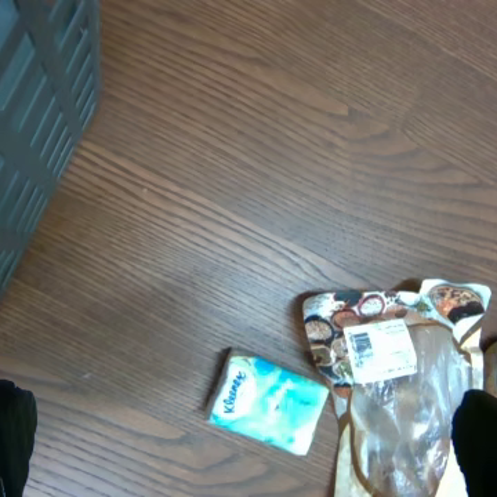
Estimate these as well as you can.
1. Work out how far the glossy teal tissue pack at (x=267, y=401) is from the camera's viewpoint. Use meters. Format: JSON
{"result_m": 0.310}
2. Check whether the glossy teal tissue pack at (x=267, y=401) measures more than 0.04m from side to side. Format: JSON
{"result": true}
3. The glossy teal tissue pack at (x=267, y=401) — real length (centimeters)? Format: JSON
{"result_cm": 7.5}
